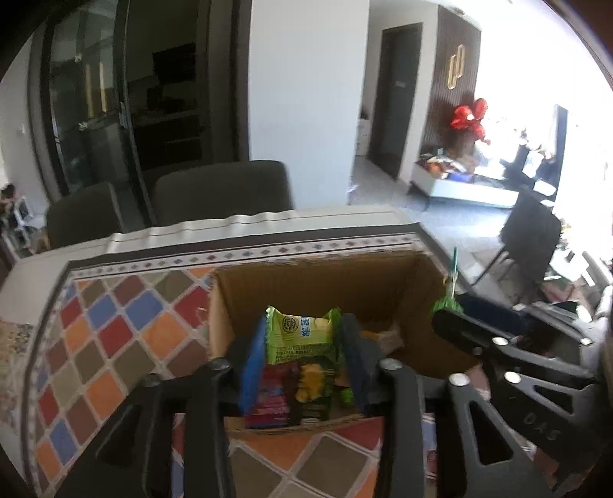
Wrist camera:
the surface at (179, 301) vs the open cardboard box near (383, 291), which is further away
Reply in plain English.
=> Between the surface at (179, 301) and the open cardboard box near (383, 291), the more distant from the lens is the surface at (179, 301).
In terms of depth, which comes first from the camera: the surface at (214, 389) or the green snack packet near (303, 341)? Reply in plain English.
=> Between the surface at (214, 389) and the green snack packet near (303, 341), the one that comes first in depth is the surface at (214, 389).
Which would the camera see as farther away: the surface at (227, 108) or the surface at (334, 280)? Reply in plain English.
=> Of the two, the surface at (227, 108) and the surface at (334, 280), the farther is the surface at (227, 108).
Range to the surface at (429, 429)? Reply in plain English.
=> As far as I can tell, the surface at (429, 429) is 220 millimeters from the camera.
how far is the green snack packet near (303, 341) from the surface at (244, 121) in real life
Reply in plain English.
=> The vector from the surface at (244, 121) to the green snack packet near (303, 341) has a length of 1209 millimeters.
